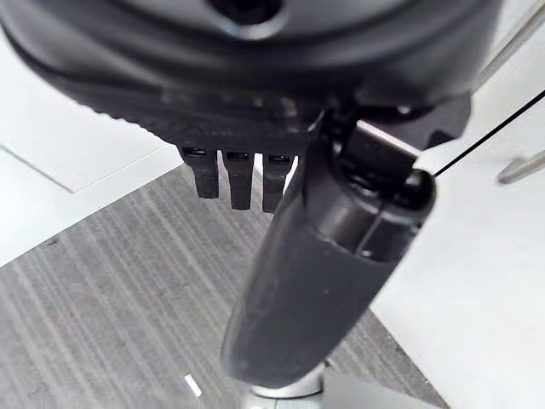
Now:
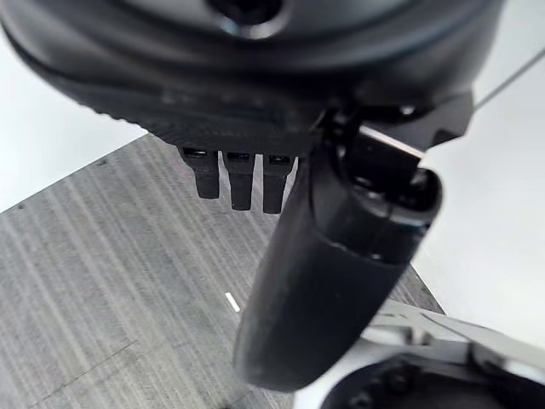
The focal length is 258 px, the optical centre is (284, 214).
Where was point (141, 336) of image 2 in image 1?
out of view
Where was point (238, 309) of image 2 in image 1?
[199, 393]
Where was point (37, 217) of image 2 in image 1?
out of view
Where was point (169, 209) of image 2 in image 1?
[122, 286]
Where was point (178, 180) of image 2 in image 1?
[132, 254]
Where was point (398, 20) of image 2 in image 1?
on the gripper
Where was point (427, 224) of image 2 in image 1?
on the gripper
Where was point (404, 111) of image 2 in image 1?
on the gripper
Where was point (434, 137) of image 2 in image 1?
on the gripper
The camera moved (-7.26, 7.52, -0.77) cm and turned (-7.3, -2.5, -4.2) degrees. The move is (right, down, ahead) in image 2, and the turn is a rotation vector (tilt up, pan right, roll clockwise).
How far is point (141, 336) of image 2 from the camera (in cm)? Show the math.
Same point in image 1: out of view, so can't triangulate
Estimated depth ≈ 59.8 cm
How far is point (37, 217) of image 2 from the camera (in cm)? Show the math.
Same point in image 1: out of view, so can't triangulate
Estimated depth ≈ 61.2 cm
